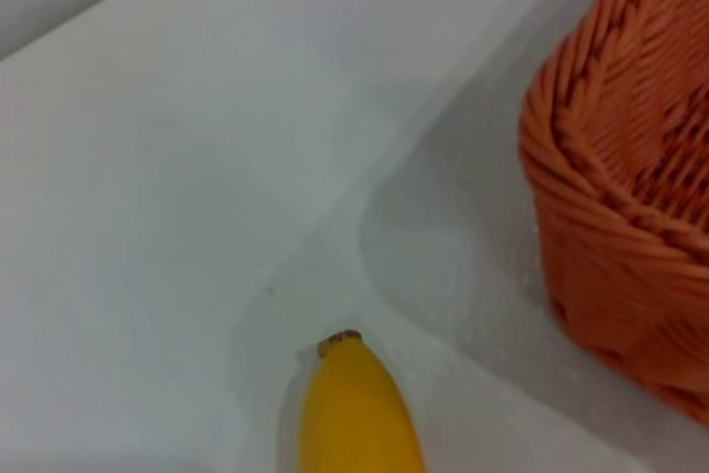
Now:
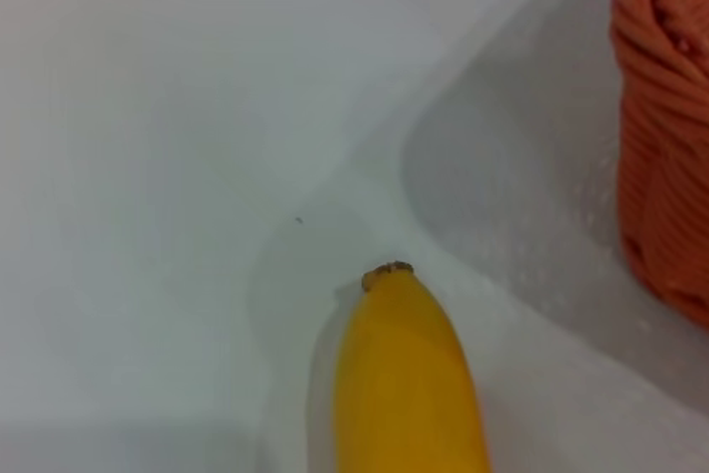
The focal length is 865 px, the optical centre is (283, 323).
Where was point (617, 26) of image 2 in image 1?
[523, 146]
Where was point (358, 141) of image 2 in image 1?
[320, 216]
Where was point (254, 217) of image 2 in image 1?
[230, 287]
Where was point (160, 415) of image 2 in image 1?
[153, 469]
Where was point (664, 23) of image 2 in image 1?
[560, 143]
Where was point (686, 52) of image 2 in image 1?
[579, 167]
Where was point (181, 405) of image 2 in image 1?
[171, 459]
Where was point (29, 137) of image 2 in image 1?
[29, 221]
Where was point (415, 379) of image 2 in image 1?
[371, 435]
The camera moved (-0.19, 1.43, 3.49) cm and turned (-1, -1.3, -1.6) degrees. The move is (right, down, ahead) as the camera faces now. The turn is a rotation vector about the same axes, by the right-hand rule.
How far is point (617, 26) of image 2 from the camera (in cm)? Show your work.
Same point in image 1: (523, 146)
Lens distortion: small
With the camera's turn undone = (523, 146) rotated by (1, 1.3, 1.6) degrees = (550, 136)
Disparity in y = 136 - 26 = 110 px
Pixels from centre = 136 - 323 = -187 px
Depth = (focal length × move down - pixels from centre × move ahead) / disparity = (865 × 1.43 - (-187) × 3.49) / 110 = (1236.95 - (-652.63)) / 110 = 1889.58 / 110 = 17.2 cm
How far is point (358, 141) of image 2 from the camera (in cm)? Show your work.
Same point in image 1: (320, 216)
Lens distortion: small
With the camera's turn undone = (320, 216) rotated by (1, 1.3, 1.6) degrees = (343, 202)
Disparity in y = 202 - 141 = 61 px
Pixels from centre = 202 - 323 = -121 px
Depth = (focal length × move down - pixels from centre × move ahead) / disparity = (865 × 1.43 - (-121) × 3.49) / 61 = (1236.95 - (-422.29)) / 61 = 1659.24 / 61 = 27.2 cm
